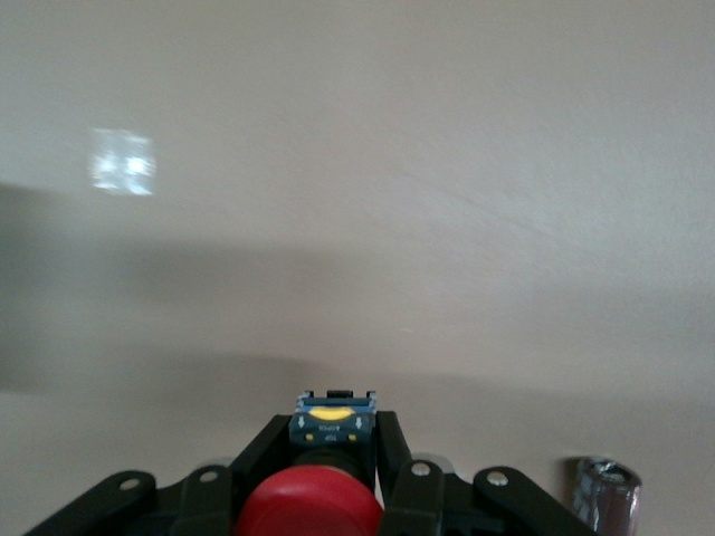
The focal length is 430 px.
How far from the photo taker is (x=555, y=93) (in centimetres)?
22.1

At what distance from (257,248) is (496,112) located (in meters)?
0.142

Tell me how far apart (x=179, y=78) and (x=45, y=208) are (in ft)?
0.317

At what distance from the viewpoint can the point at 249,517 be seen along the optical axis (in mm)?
94

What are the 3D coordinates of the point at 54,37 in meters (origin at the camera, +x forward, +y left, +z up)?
(0.215, 0.154, 0.118)

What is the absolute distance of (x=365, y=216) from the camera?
22.5 cm

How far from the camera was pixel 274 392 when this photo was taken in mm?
233

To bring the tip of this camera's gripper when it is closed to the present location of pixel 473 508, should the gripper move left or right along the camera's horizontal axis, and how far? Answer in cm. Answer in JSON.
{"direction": "right", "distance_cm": 3.7}

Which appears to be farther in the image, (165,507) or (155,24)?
(155,24)

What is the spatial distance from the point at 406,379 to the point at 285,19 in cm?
19.6

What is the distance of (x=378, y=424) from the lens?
0.146 m

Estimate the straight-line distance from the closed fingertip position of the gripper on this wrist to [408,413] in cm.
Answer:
8.1

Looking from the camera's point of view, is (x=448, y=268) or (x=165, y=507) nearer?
(x=165, y=507)

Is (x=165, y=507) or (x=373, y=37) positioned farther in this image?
(x=373, y=37)

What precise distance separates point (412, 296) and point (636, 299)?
0.397 feet

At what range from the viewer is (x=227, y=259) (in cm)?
22.6

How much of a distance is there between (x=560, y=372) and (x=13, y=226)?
29.9cm

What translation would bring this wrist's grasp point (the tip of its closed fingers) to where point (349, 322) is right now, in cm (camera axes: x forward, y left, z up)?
(6.6, -0.4, 3.6)

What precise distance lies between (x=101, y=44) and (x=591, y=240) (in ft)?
0.891

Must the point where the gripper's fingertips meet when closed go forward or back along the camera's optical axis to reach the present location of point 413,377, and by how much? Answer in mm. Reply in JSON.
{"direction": "forward", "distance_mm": 69}

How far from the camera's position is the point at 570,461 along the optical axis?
0.784 feet

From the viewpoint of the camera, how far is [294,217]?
0.738 ft

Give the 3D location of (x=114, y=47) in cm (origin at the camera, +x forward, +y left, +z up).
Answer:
(21.6, 12.4, 11.4)

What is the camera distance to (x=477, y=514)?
0.335ft

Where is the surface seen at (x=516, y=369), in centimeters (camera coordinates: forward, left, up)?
(23.4, -8.4, -5.2)
